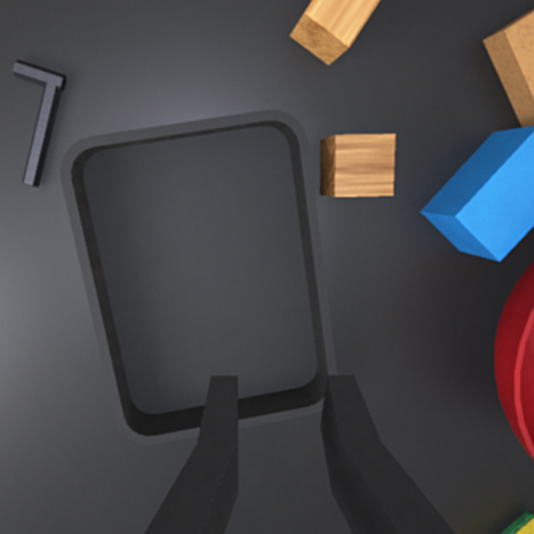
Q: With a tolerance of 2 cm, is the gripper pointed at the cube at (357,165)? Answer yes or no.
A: No.
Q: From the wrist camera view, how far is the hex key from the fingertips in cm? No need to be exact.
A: 20 cm.
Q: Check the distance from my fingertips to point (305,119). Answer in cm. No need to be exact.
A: 19 cm.
